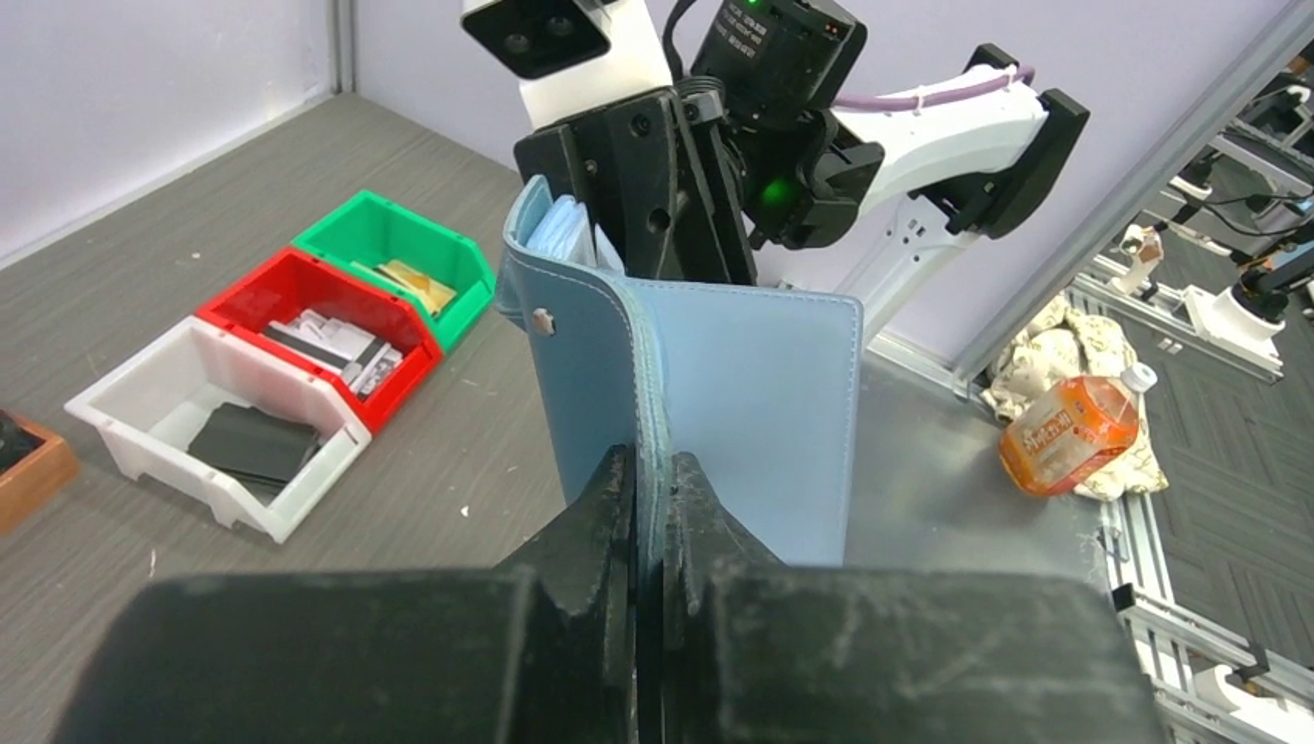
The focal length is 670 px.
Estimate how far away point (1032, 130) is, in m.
0.466
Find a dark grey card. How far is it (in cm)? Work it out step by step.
Pixel: (256, 442)
Edges: (203, 428), (303, 461)
Size in pixels = sqrt((303 - 203)**2 + (461 - 428)**2) = 105 px
True size ~ 9.0 cm
Depth = focal length * true size / size in pixels = 670 * 9.0 / 105 = 57.4 cm
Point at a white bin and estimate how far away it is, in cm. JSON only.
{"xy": [109, 406], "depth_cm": 52.6}
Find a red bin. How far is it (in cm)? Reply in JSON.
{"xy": [256, 287], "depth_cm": 63.3}
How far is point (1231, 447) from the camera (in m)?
2.762
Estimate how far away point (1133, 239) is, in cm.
121.7
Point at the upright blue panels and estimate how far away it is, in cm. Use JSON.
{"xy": [744, 419], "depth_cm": 14.1}
